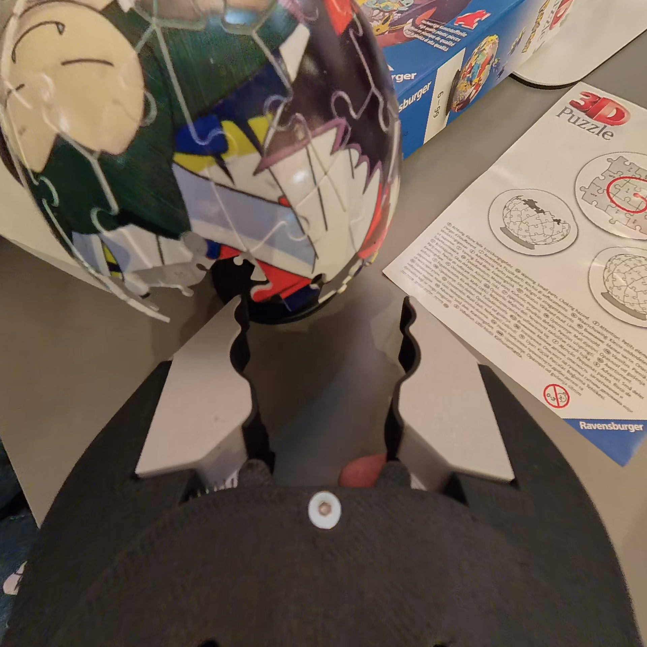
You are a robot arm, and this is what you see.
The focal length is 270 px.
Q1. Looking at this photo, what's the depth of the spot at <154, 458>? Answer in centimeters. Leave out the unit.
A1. 6.1

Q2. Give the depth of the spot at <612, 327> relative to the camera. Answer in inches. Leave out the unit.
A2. 5.7

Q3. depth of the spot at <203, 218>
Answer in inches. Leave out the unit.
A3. 2.4

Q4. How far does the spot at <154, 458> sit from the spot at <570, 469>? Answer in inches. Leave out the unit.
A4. 3.7

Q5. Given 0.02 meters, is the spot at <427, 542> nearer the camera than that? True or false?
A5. false

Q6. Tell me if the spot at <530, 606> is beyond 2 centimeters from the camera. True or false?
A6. true

